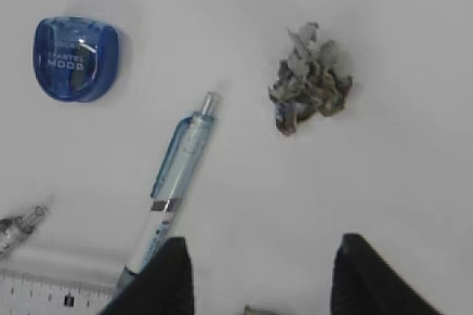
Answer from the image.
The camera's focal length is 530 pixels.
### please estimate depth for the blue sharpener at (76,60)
About 0.250 m from the camera.

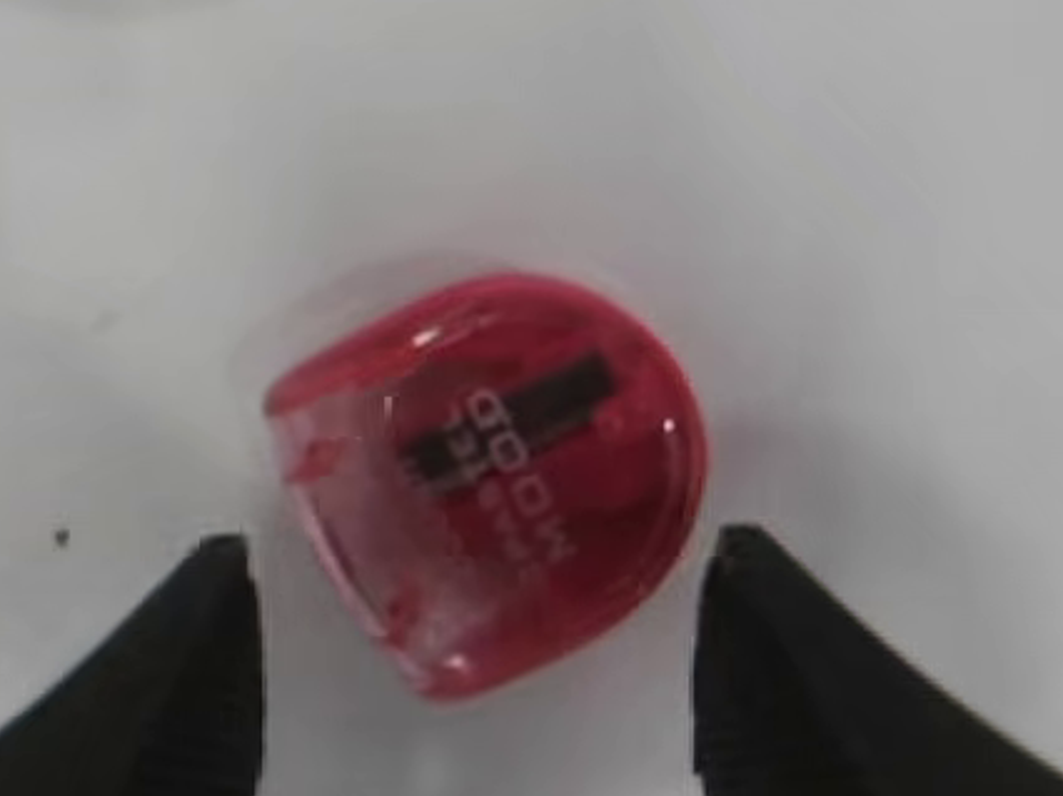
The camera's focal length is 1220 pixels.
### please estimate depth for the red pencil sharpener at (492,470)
About 0.117 m from the camera.

